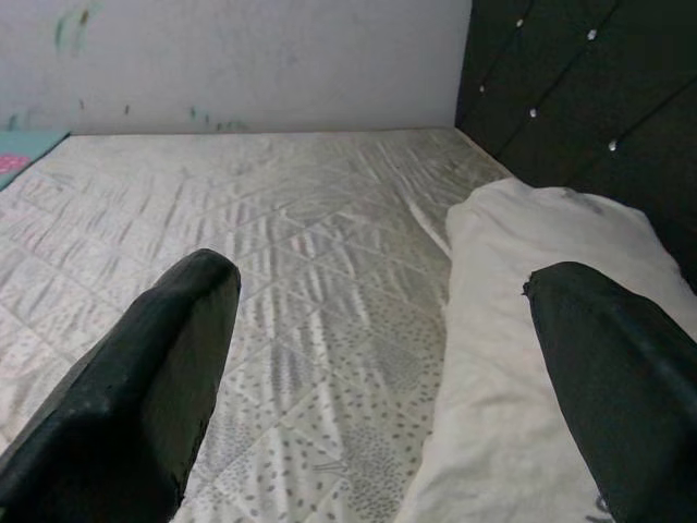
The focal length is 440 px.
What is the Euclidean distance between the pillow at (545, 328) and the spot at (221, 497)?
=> 44.9 centimetres
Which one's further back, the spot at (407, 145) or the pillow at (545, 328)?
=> the spot at (407, 145)
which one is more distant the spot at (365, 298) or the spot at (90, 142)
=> the spot at (90, 142)
